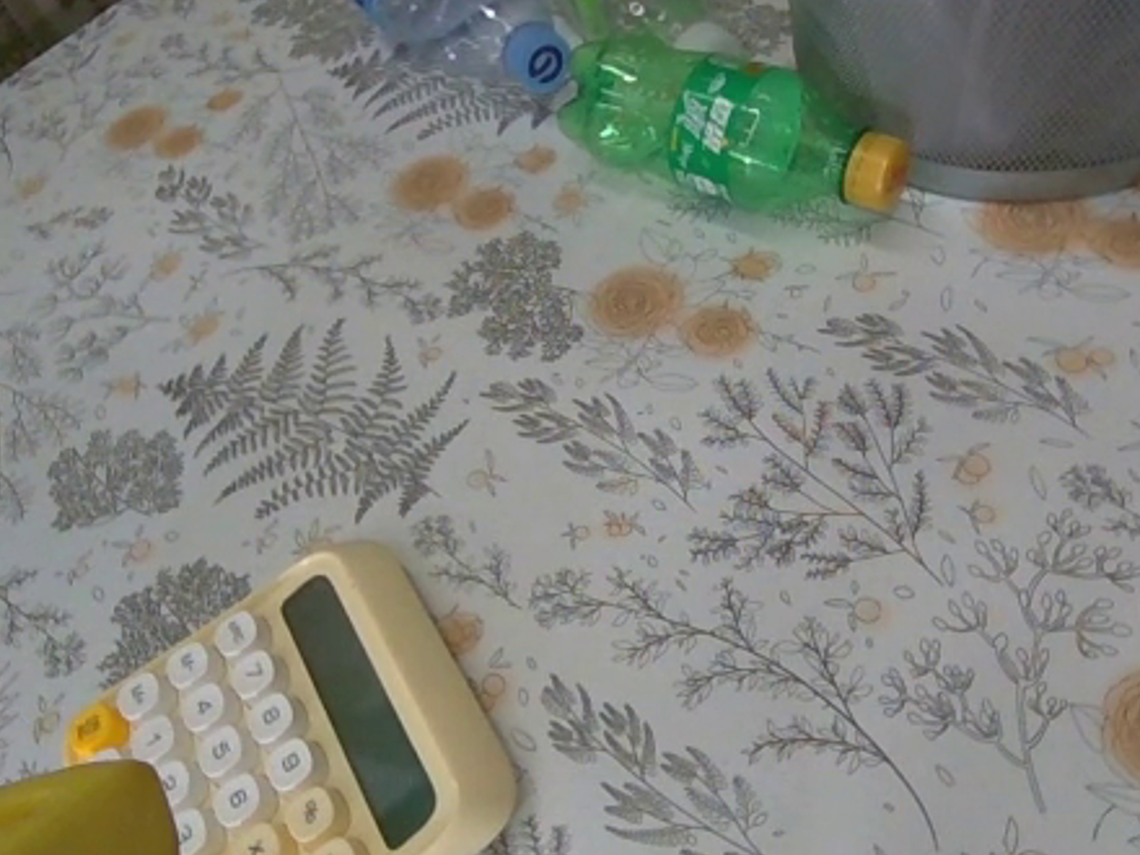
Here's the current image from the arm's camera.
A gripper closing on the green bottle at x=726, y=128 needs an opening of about 5.6 centimetres.
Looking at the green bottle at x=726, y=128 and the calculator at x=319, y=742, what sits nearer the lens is the calculator.
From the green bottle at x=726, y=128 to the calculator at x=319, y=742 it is 27.9 centimetres.
